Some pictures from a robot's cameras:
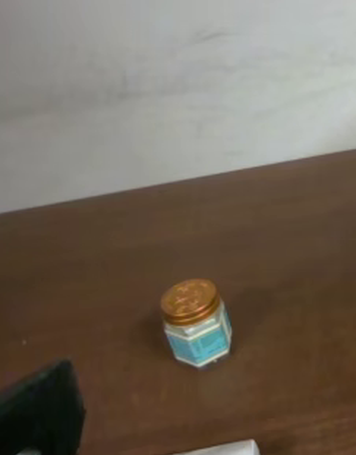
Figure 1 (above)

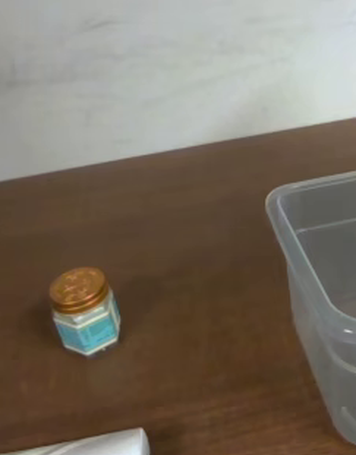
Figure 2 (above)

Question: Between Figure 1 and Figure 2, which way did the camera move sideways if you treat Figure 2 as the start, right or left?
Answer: left

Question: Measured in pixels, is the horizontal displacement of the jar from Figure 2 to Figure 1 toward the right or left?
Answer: right

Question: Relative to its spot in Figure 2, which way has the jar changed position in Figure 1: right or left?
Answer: right

